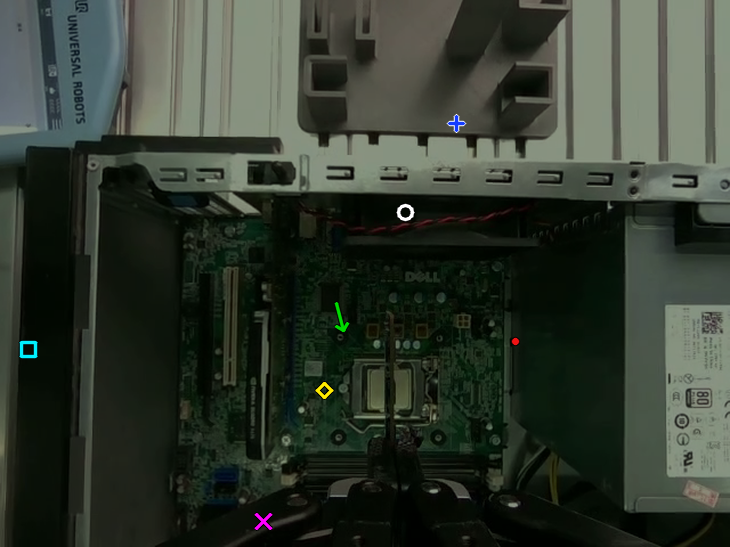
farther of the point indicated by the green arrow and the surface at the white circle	The point indicated by the green arrow
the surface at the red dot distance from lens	34.5 centimeters
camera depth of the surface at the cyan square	18.0 centimeters
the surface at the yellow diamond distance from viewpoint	33.8 centimeters
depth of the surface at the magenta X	9.8 centimeters
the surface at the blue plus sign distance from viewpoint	35.6 centimeters
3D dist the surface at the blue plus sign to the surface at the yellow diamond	23.2 centimeters
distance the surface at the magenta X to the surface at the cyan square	14.2 centimeters
